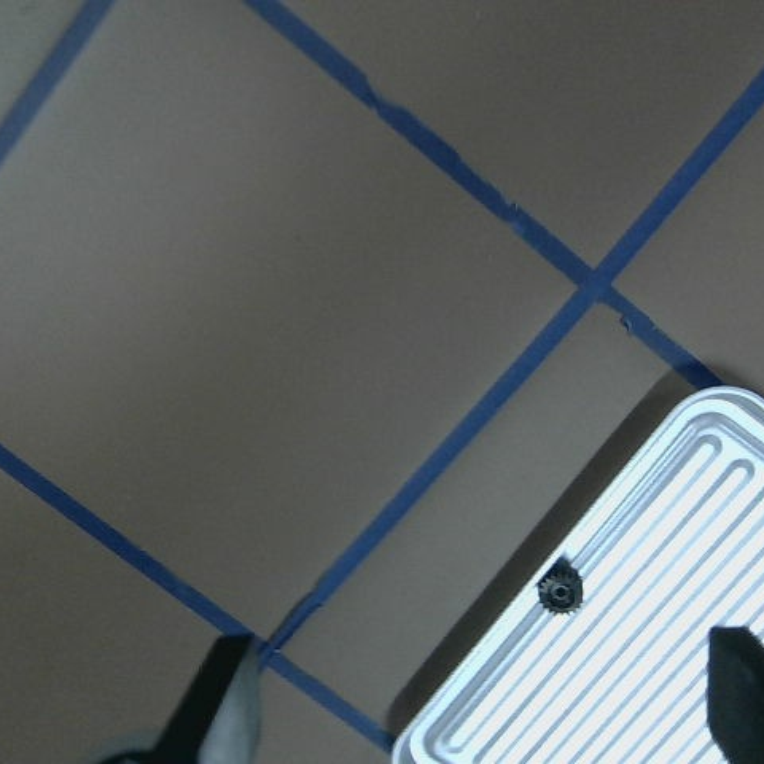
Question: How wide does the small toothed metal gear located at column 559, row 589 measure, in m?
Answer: 0.023 m

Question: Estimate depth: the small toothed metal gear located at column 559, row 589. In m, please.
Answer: 0.350 m

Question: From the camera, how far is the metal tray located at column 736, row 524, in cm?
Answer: 34.9 cm

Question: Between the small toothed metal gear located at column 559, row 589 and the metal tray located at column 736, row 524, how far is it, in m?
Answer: 0.089 m

